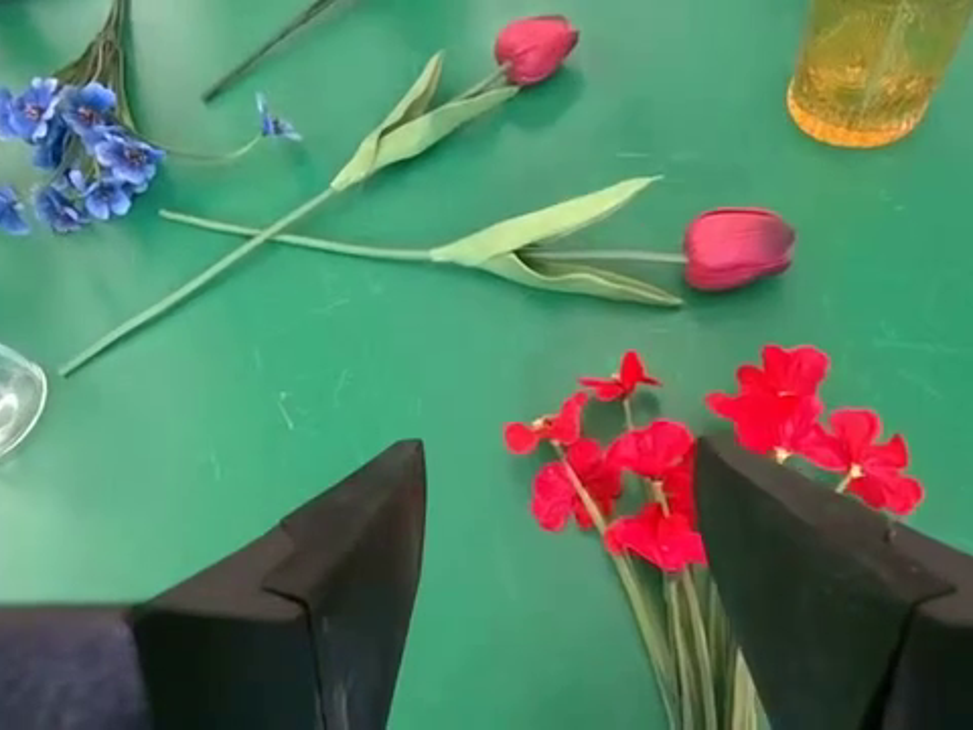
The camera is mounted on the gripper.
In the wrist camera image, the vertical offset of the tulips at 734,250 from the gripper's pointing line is 0.5 centimeters up.
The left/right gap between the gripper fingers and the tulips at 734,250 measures 9.2 centimeters right.
